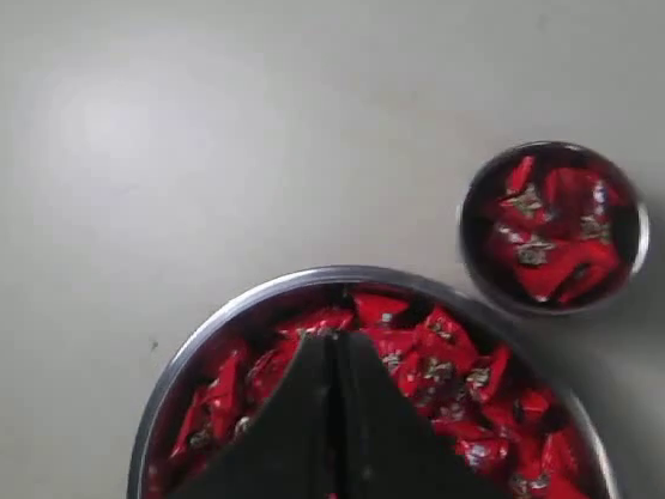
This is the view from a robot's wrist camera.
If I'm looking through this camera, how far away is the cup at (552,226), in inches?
8.8
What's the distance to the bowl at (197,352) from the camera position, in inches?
12.1
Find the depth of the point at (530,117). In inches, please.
11.7
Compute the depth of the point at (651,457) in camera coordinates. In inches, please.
10.7
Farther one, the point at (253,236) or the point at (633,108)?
point at (253,236)
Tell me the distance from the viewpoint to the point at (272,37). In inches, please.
13.6
